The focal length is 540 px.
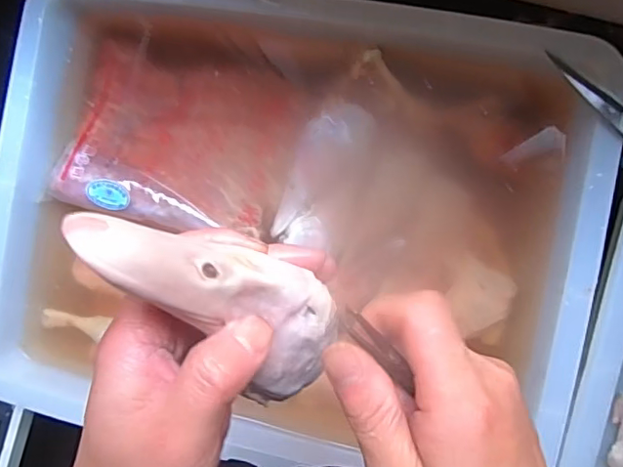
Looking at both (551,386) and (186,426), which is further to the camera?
(551,386)

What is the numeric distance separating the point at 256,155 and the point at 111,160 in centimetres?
13.1

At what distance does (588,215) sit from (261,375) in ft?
0.962

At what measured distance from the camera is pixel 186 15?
482mm

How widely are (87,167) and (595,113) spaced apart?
0.424m

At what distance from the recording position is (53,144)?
1.604 feet

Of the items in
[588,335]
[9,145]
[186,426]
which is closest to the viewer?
[186,426]

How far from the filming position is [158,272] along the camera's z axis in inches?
7.21

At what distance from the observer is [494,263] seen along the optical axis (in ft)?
1.561

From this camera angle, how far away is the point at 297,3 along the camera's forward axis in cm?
47.4

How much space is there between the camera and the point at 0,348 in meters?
0.484

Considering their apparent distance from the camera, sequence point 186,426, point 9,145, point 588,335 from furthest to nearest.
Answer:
1. point 9,145
2. point 588,335
3. point 186,426

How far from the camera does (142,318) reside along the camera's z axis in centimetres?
21.3

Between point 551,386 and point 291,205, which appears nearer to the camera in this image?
point 551,386

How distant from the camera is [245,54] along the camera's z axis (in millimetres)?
492

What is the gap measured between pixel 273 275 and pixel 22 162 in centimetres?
35.2

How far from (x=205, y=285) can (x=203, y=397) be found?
0.129ft

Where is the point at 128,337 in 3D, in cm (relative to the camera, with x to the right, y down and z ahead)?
(-7.1, 4.0, 21.1)

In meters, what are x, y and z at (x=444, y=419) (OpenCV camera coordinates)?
(0.048, 0.068, 0.200)

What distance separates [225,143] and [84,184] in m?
0.132

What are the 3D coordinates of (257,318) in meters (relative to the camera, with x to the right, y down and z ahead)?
(-0.021, 0.034, 0.216)

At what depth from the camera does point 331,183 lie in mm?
474
